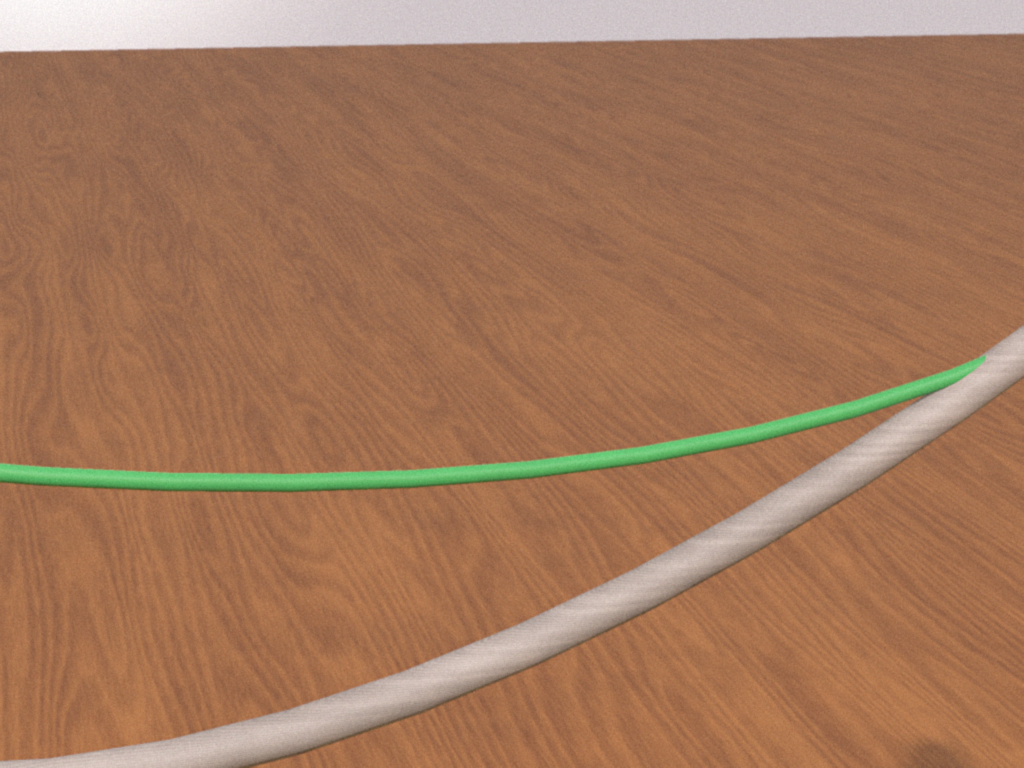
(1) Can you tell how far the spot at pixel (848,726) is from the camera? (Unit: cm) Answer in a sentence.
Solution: The z-distance from the camera to the spot at pixel (848,726) is 122.2 cm.
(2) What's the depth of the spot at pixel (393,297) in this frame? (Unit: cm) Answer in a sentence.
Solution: The camera's distance to the spot at pixel (393,297) comes out to 227.7 cm.
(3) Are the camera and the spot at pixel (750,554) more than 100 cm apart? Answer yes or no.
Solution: No
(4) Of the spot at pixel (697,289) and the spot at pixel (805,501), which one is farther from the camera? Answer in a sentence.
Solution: Of the spot at pixel (805,501) and the spot at pixel (697,289), the more distant from the viewpoint is the spot at pixel (697,289).
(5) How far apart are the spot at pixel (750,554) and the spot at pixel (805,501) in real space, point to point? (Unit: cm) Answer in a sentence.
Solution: Going straight from the spot at pixel (750,554) to the spot at pixel (805,501) covers 1.6 cm.
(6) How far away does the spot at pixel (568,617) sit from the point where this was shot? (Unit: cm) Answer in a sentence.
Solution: The spot at pixel (568,617) has a depth from the camera of 62.2 cm.
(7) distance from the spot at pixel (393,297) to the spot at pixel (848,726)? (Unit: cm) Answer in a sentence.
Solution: The vector from the spot at pixel (393,297) to the spot at pixel (848,726) has a length of 109.6 cm.
